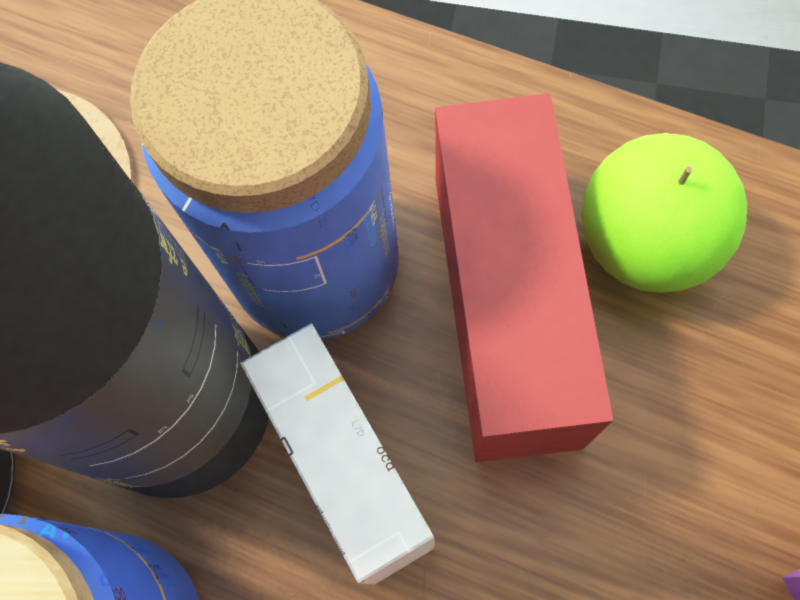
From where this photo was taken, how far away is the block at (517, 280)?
0.302 m
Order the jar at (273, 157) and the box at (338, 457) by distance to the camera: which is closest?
the jar
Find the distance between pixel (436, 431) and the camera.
0.349 m
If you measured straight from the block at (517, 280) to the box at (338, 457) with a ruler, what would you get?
0.086 m
